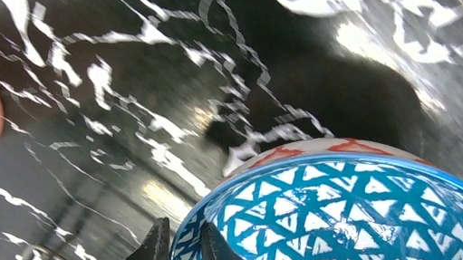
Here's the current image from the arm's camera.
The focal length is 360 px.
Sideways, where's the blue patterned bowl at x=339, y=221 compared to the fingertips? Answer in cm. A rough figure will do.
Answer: right 7
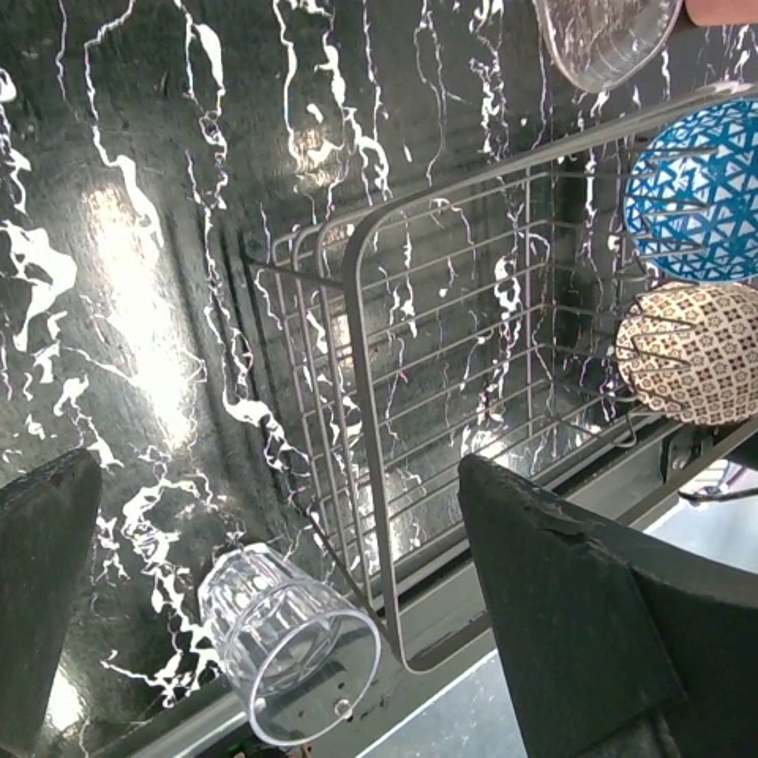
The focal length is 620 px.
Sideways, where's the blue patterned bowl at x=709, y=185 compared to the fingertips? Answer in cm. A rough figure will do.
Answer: right 30
